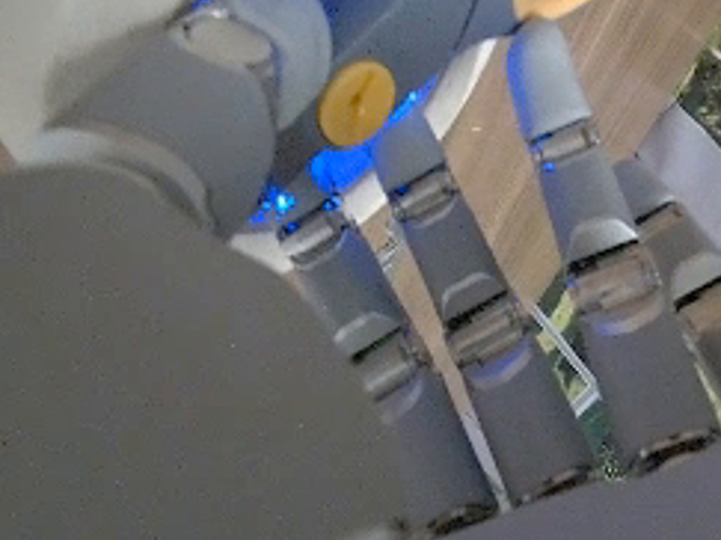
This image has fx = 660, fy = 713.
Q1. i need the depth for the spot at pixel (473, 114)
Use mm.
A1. 255

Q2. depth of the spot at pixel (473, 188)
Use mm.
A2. 302

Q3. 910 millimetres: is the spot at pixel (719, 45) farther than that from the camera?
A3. nope

